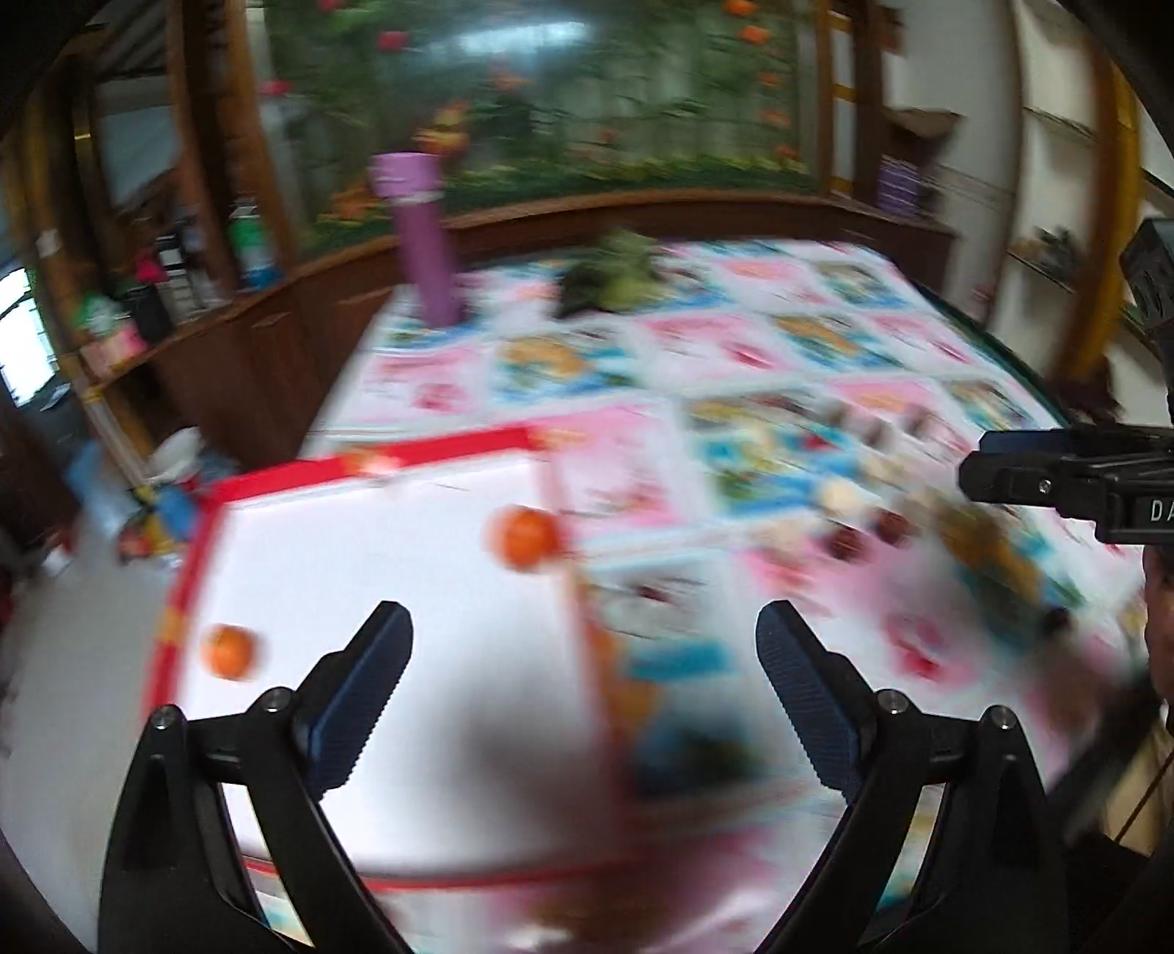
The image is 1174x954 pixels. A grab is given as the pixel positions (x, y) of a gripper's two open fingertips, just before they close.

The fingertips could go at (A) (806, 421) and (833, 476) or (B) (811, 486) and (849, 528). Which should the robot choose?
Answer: B

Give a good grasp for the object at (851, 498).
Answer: [[801, 488], [865, 519]]

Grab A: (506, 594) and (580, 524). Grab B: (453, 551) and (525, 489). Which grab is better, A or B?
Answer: A

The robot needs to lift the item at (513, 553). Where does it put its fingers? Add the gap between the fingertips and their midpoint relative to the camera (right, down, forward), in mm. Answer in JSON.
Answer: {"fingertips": [[509, 583], [568, 526]], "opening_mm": 48, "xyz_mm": [-22, 38, 238]}

